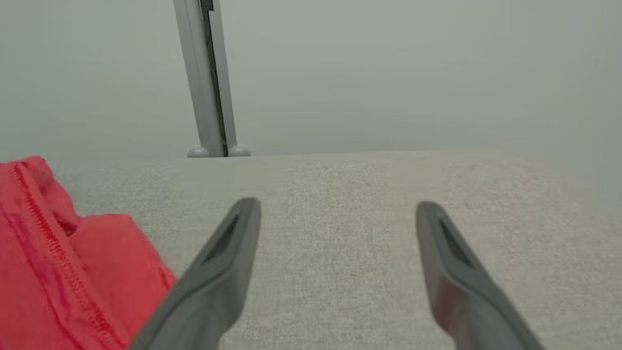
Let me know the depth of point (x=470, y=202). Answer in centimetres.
32.4 cm
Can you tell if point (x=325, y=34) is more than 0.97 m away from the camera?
no
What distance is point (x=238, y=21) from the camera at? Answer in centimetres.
61.9 cm
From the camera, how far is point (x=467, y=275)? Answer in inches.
3.1 in
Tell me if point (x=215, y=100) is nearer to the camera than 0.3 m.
no
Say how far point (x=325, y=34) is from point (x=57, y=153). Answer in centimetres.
50.4 cm
